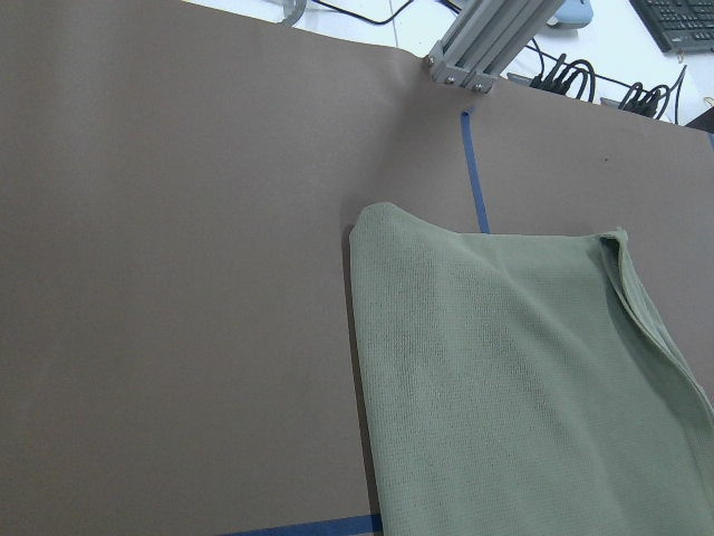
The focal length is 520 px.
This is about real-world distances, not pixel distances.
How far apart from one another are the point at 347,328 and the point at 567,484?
0.666 feet

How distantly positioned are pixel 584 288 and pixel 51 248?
0.42 meters

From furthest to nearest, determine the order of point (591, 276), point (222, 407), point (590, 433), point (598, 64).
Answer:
point (598, 64) > point (591, 276) > point (590, 433) > point (222, 407)

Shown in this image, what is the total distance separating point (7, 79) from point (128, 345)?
19.6 cm

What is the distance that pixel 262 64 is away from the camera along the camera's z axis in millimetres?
426

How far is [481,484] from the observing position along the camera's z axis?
0.36 meters

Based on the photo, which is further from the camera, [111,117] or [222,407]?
[111,117]

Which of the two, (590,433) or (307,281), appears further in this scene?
(590,433)

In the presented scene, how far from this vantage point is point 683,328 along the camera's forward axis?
0.51m

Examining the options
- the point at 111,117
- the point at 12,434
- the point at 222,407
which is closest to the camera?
the point at 12,434

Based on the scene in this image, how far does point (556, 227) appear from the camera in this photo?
49.6cm

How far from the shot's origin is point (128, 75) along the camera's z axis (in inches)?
14.75

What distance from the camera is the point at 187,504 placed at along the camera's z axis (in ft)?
0.95

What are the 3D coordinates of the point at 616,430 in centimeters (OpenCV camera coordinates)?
(21.3, 13.1, 42.6)

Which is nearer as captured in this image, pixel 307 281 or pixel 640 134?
pixel 307 281

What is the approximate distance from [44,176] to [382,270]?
0.23 metres

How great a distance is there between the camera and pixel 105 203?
333 mm

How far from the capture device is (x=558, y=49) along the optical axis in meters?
0.80

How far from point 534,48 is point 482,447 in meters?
0.59

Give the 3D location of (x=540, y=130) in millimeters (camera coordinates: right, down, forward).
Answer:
(190, -146, 538)

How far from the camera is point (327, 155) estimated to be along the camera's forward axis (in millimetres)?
419

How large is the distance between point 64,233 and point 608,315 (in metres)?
0.44

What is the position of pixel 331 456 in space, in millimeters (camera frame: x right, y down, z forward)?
(-16, 117, 329)
